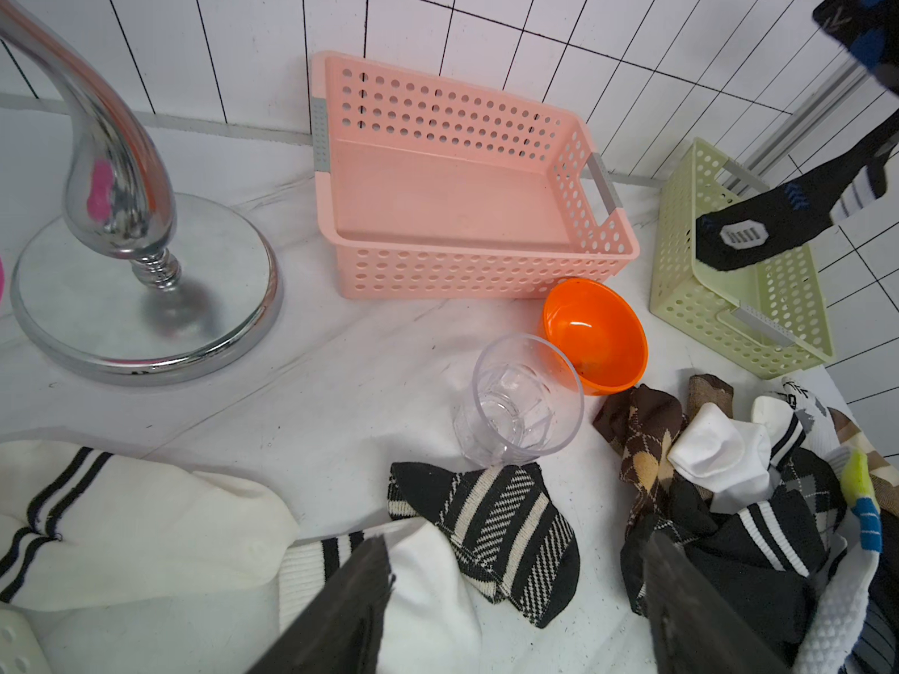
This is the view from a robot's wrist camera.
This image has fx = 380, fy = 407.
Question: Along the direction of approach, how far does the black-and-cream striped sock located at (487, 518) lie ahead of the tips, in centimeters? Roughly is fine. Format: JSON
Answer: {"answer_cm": 12}

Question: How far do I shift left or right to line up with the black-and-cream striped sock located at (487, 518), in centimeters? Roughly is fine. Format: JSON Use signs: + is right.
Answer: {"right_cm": -1}

